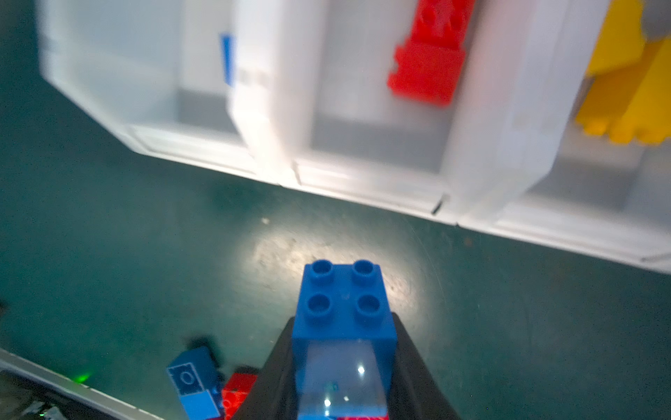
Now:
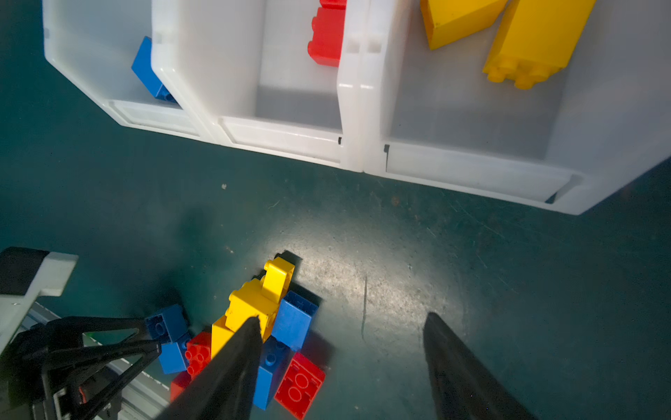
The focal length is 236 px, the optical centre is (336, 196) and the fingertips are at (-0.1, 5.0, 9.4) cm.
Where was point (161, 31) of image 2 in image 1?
[248, 68]
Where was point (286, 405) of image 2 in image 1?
out of view
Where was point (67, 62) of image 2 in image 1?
[80, 83]
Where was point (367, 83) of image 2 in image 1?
[535, 165]
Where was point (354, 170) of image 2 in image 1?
[448, 222]
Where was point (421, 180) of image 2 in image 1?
[518, 235]
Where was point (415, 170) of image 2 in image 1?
[522, 228]
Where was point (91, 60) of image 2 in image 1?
[109, 79]
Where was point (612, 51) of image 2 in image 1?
out of view
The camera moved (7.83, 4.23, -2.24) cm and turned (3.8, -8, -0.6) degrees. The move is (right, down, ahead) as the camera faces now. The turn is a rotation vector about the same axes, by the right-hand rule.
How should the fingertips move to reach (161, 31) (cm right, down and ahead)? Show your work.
Same point in image 1: (248, 68)
Lens distortion: small
With the camera's turn undone = (248, 68) rotated by (-3.8, 8, 0.6) degrees = (287, 91)
Disparity in x = 287 - 161 = 126 px
Pixels from centre = 287 - 336 = -49 px
Depth = (focal length * move right - pixels from centre * move ahead) / disparity = (236 * 7.83 - (-49) * (-2.24)) / 126 = (1847.88 - 109.76) / 126 = 1738.12 / 126 = 13.8 cm
Right of the camera: about -10.3 cm
Down from the camera: about -9.1 cm
From the fingertips = (right, down, depth) - fingertips = (-10.3, -9.1, 13.8) - (-0.1, 5.0, 9.4) = (-10.2, -14.1, 4.4) cm
Between the fingers? no
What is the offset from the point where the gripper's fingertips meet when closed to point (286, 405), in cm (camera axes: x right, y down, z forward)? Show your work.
Same point in image 1: out of view, so can't triangulate
Estimated depth: about 21.3 cm
Right of the camera: about -4.5 cm
Down from the camera: about 17.7 cm
From the fingertips = (right, down, depth) - fingertips = (-4.5, 17.7, 21.3) - (-0.1, 5.0, 9.4) = (-4.4, 12.7, 11.9) cm
Between the fingers? no
